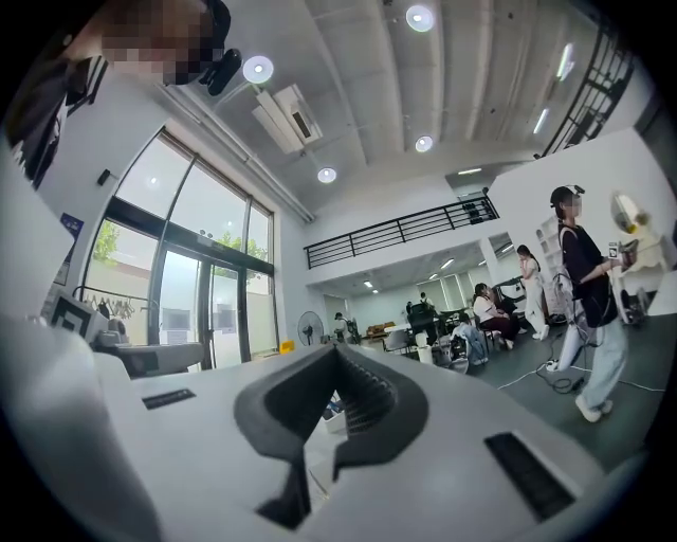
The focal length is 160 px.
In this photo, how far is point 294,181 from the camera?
510.0 centimetres

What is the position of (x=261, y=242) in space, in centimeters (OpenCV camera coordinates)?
(-209.5, -63.3, 399.7)

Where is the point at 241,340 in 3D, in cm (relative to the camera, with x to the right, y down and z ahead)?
(-180.5, 135.5, 250.6)

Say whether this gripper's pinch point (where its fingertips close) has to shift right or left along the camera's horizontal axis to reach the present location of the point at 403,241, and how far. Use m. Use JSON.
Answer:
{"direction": "right", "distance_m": 1.813}

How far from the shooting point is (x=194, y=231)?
213.3 centimetres

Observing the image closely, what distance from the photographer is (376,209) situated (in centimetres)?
489.6

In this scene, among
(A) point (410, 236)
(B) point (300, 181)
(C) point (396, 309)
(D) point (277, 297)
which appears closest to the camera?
(D) point (277, 297)

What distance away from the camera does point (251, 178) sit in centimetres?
335.4

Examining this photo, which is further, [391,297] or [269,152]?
[391,297]

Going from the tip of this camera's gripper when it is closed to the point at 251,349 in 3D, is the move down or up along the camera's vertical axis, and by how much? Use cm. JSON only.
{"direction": "down", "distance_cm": 157.3}

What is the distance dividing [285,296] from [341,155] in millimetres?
4618

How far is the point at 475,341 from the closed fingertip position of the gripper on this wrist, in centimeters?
276.5

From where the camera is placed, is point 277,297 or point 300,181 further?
point 300,181

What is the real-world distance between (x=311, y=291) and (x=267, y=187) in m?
3.36

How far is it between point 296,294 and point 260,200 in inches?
109.87

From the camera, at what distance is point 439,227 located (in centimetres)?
408.7

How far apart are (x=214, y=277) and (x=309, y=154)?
13.987ft

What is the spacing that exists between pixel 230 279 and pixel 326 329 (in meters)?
3.68

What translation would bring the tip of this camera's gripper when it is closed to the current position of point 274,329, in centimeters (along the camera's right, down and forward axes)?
(-154.1, 144.0, 336.2)

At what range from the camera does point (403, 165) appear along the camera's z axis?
4817 millimetres

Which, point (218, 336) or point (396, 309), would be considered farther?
point (396, 309)

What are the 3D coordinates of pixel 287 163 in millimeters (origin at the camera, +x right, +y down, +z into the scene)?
(-1658, -3235, 4367)

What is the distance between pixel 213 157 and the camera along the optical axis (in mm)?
2381

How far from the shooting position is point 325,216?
5.52 metres

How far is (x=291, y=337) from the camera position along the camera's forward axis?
3.50m

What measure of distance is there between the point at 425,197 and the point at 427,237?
1.46 m

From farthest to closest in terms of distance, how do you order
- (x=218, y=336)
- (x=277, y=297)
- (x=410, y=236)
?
(x=410, y=236) > (x=277, y=297) > (x=218, y=336)
